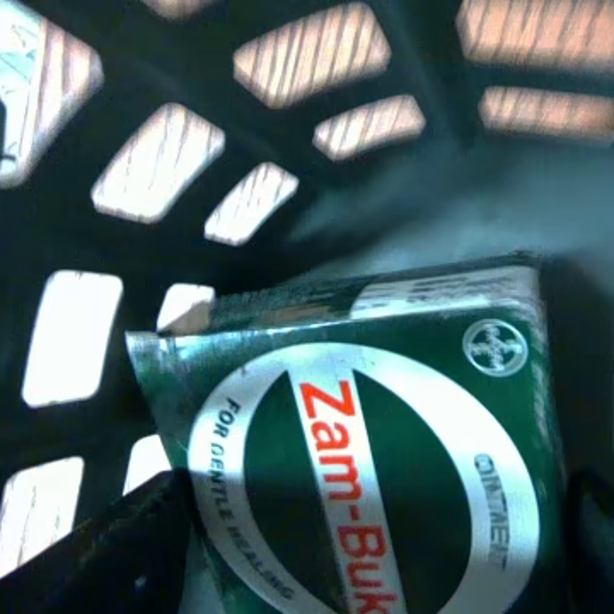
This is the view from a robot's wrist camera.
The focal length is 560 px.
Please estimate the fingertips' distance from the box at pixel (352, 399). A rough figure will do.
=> About 0.03m
